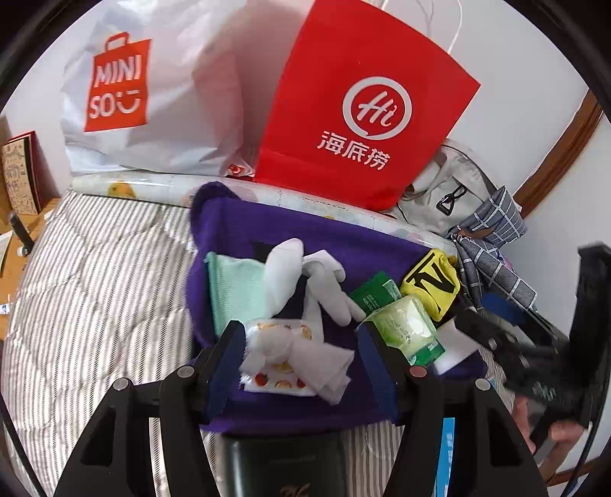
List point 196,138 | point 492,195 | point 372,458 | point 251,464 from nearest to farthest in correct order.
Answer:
point 251,464
point 372,458
point 196,138
point 492,195

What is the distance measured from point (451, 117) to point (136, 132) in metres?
0.365

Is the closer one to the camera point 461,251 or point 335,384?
point 335,384

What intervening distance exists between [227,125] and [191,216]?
11.7cm

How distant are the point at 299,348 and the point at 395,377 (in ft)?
0.367

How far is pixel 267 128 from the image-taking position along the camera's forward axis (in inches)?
9.57

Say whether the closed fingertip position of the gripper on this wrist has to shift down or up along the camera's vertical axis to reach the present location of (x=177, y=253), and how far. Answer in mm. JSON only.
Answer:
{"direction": "up", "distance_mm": 47}

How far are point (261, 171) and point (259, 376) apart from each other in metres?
0.250

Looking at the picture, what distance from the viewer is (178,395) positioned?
0.197ft

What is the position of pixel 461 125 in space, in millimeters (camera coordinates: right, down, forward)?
(318, -278, 323)

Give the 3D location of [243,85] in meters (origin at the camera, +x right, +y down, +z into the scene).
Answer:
(-0.076, -0.236, 0.233)

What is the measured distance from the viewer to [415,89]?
0.188m

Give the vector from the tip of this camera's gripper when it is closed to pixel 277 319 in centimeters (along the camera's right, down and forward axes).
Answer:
(-1.9, 0.9, 5.6)

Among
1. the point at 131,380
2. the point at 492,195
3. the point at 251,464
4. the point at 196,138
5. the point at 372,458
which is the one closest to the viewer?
the point at 251,464

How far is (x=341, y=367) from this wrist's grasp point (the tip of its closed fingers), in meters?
0.074

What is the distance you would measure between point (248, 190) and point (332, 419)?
0.233m

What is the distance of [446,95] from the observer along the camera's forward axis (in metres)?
0.187

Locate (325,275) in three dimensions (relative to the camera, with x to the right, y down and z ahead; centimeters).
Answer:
(2.1, 0.8, 20.6)

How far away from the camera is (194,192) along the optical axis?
22.7 cm

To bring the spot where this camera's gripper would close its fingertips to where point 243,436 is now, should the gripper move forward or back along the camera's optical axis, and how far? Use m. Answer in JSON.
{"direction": "back", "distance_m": 0.025}

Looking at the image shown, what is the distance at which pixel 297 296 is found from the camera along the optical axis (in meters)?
0.222

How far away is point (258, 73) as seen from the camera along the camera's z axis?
0.230 m

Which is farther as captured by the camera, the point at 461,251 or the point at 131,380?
the point at 461,251

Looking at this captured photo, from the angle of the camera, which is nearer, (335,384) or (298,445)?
(298,445)

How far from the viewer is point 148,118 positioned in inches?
5.90

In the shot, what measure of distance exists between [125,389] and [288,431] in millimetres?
106

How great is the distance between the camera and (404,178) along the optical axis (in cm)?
30.5
